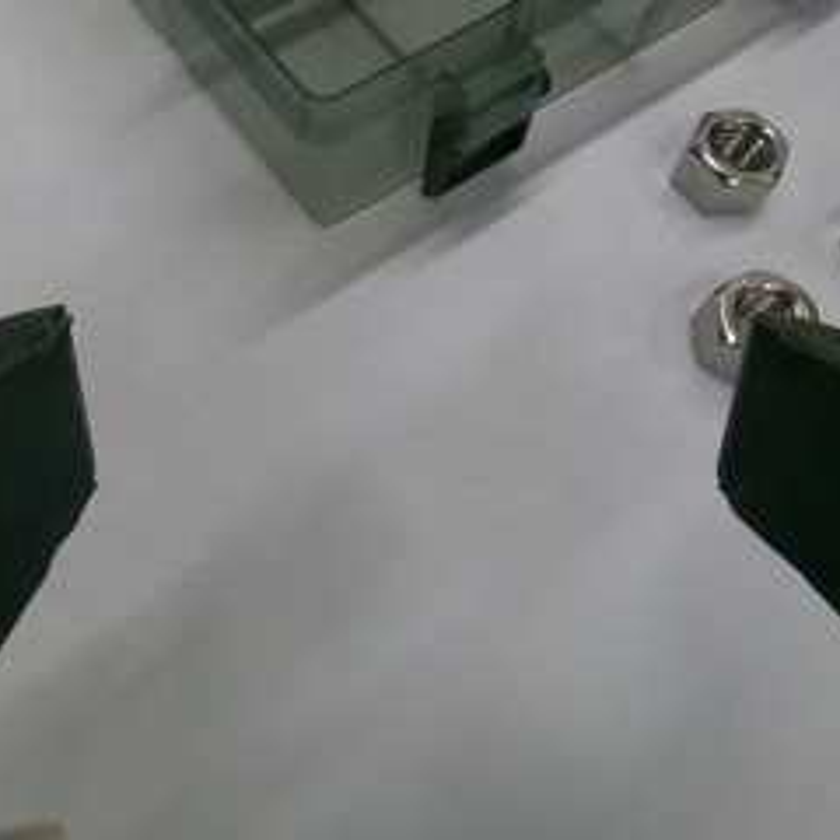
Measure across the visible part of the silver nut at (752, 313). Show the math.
Physical span: about 2.4 cm
Edge pixels: (697, 353), (794, 284)
Apparent span = sqrt((794 - 697)^2 + (353 - 284)^2) = 119 px
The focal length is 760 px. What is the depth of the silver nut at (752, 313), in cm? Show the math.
Distance from the camera = focal length * physical span / apparent span = 760 * 2.4 / 119 = 15.3 cm
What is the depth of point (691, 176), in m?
0.173
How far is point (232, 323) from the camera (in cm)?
16.2
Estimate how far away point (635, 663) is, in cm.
13.9
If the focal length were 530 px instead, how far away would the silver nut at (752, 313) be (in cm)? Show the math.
Distance from the camera = focal length * physical span / apparent span = 530 * 2.4 / 119 = 10.7 cm
